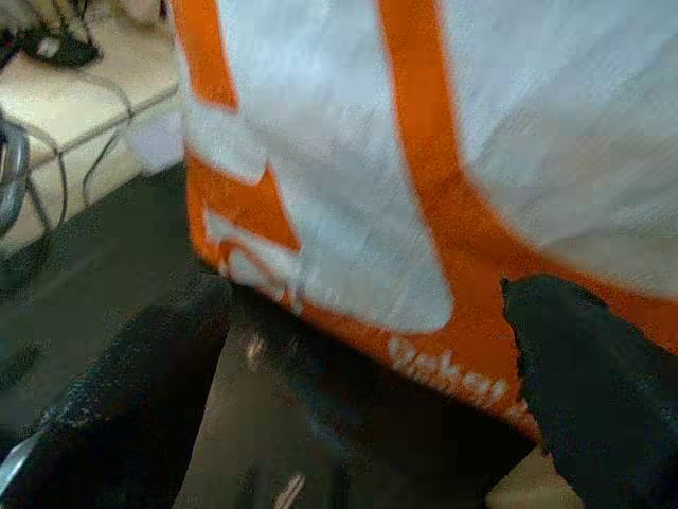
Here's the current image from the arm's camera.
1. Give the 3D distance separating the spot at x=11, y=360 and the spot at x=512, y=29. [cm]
Around 26.8 centimetres.
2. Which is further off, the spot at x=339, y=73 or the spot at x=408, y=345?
I think the spot at x=408, y=345.
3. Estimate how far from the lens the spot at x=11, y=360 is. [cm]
Around 22.4 centimetres.
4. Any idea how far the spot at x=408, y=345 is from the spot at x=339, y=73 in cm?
My estimate is 11.8 centimetres.
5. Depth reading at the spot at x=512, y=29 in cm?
Roughly 8.7 centimetres.
